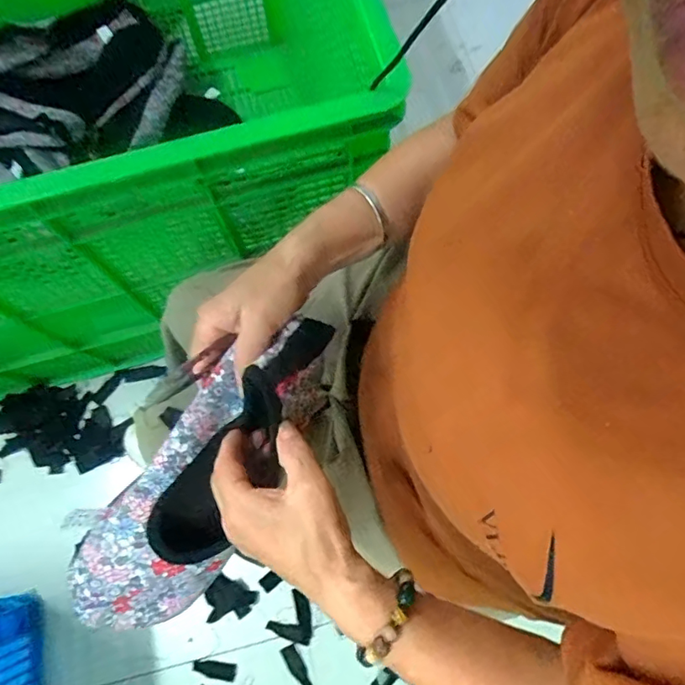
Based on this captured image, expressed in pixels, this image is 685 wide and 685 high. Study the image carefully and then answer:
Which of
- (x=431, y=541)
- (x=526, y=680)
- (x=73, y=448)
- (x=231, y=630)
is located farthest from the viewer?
(x=73, y=448)

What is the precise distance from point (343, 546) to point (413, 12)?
144.5 centimetres

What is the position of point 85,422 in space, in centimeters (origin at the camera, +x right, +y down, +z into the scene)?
(-48.1, 15.0, 98.1)

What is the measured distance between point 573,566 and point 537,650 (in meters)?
0.17

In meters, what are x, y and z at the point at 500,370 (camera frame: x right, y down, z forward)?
(0.076, 0.014, 0.253)

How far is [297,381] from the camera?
14.32 inches

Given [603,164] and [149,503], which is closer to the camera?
[603,164]

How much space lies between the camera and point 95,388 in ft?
3.26

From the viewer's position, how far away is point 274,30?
1.12m

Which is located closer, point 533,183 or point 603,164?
point 603,164

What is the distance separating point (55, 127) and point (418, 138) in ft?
3.14

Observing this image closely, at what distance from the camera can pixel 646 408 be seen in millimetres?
183

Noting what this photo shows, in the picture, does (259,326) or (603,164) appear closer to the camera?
(603,164)

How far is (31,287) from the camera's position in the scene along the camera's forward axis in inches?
25.89

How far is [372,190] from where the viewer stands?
421 mm

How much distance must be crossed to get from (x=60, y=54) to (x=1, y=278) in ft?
2.56

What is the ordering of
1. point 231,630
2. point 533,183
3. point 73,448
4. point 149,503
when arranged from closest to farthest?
point 533,183 < point 149,503 < point 231,630 < point 73,448

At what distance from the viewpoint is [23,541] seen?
94.1 centimetres

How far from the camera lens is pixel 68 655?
2.846 feet

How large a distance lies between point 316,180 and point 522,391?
1.474 feet

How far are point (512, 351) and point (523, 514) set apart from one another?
74mm

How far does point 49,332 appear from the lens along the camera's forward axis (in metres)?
0.78

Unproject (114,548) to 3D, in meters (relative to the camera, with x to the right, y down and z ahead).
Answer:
(-0.158, 0.143, 0.364)
